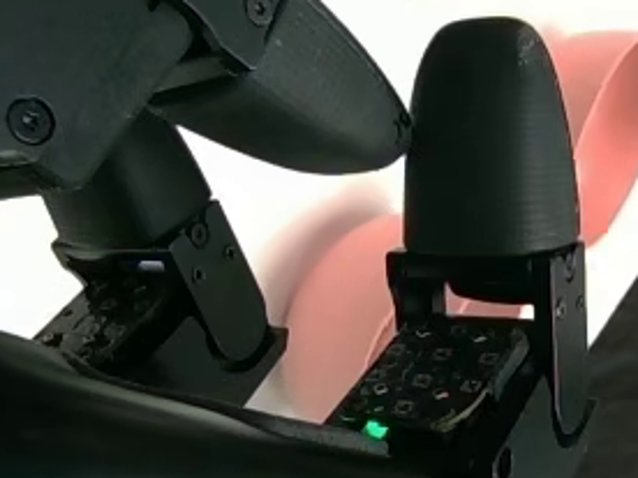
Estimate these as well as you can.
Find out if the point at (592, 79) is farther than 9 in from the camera Yes
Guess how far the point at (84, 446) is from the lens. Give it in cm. 6.7 cm
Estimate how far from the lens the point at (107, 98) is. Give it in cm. 8.5 cm
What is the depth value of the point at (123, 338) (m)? 0.121 m
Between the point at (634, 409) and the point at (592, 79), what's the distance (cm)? 62.5 cm
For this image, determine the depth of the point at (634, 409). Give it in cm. 93.6 cm
